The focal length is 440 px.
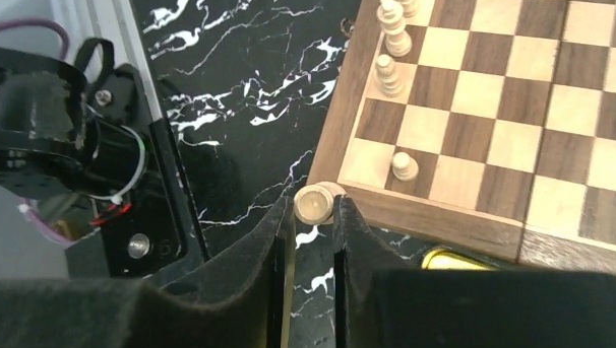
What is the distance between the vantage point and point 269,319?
0.083 meters

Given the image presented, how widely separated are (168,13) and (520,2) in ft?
1.046

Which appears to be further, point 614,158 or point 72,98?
point 72,98

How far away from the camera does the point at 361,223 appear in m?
0.114

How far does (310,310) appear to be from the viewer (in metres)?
0.315

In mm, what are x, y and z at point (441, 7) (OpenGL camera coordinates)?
(97, 120, -306)

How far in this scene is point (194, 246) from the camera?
0.358 meters

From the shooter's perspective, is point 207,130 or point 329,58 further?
point 207,130

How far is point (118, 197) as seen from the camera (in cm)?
37.2

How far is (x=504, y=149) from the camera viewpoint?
269 mm

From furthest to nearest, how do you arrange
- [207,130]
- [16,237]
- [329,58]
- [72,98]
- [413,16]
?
[16,237]
[207,130]
[329,58]
[413,16]
[72,98]

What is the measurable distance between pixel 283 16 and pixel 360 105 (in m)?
0.129

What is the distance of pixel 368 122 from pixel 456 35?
0.286 ft

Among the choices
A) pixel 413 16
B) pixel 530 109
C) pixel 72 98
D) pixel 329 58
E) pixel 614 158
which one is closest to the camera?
pixel 614 158

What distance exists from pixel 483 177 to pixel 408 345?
0.856 feet

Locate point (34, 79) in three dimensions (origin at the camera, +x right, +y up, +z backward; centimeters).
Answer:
(-16.6, 5.8, -27.6)

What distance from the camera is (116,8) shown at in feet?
1.519

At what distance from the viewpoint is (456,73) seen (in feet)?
0.957

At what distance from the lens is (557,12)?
277 mm

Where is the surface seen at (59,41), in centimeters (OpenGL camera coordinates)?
(-26.2, 14.2, -47.6)

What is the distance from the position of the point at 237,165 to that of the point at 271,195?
0.135 feet

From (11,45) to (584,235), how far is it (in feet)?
1.910

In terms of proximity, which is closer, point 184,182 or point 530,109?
point 530,109
